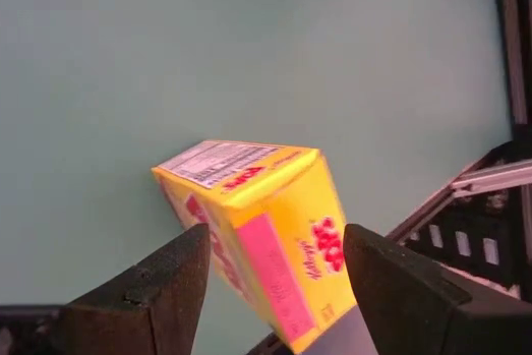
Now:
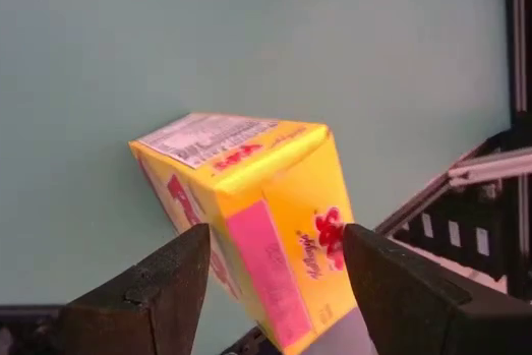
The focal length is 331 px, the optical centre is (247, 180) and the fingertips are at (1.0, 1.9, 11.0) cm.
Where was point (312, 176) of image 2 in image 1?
[307, 191]
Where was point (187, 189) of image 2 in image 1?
[203, 206]
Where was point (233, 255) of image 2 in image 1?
[243, 262]
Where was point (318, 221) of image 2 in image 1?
[315, 229]
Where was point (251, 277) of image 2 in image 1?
[258, 280]
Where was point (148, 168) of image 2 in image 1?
[168, 190]
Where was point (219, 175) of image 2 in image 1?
[228, 193]
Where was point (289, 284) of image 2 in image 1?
[291, 285]
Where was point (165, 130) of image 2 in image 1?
[183, 157]
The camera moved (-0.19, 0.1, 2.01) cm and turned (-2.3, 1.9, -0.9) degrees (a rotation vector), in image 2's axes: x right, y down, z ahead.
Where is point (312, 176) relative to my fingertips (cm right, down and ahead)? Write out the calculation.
Same point in image 1: (307, 191)
Lens distortion: small
Without the rotation = (307, 191) rotated by (2.3, -1.9, 0.9) degrees = (296, 179)
Parallax in x = 296 - 312 = -16 px
Pixels from centre = 296 - 247 = 49 px
Depth = (focal length * move right - pixels from centre * move ahead) / parallax = (331 * (-0.19) - 49 * 2.01) / (-16) = (-62.89 - 98.49) / (-16) = -161.38 / (-16) = 10.1 cm
Right of the camera = (x - centre x) * depth / focal length = (312 - 247) * 10.1 / 331 = 2.0 cm
Down from the camera = (y - centre y) * depth / focal length = (176 - 180) * 10.1 / 331 = -0.1 cm
Offset = (right, down, depth) - fingertips = (2.0, -0.1, 10.1) - (1.0, 1.9, 11.0) = (1.0, -2.0, -0.9) cm
If I closed now, would that point be between the fingertips? no
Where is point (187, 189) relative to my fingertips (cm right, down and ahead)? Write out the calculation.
Same point in image 1: (203, 206)
Lens distortion: small
Without the rotation = (203, 206) rotated by (2.3, -1.9, 0.9) degrees = (192, 192)
Parallax in x = 192 - 187 = 5 px, too small to triangulate
Depth ≈ 11.2 cm
Right of the camera = (x - centre x) * depth / focal length = (187 - 247) * 11.2 / 331 = -2.0 cm
Down from the camera = (y - centre y) * depth / focal length = (189 - 180) * 11.2 / 331 = 0.3 cm
Offset = (right, down, depth) - fingertips = (-2.0, 0.3, 11.2) - (1.0, 1.9, 11.0) = (-3.0, -1.6, 0.2) cm
If I closed now, would that point be between the fingertips? maybe
